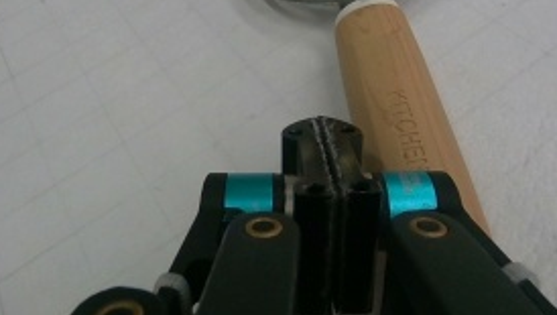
the point at (114, 169) distance from viewpoint - 5.3 inches
closer one (the point at (200, 285), the point at (468, 21)) - The point at (200, 285)
the point at (454, 177) observed depth - 3.6 inches
the point at (188, 242) or the point at (342, 82) nearer camera - The point at (188, 242)
the point at (200, 285) → the point at (342, 82) length - 3.3 inches
dist the point at (454, 177) to the point at (114, 169) - 3.8 inches
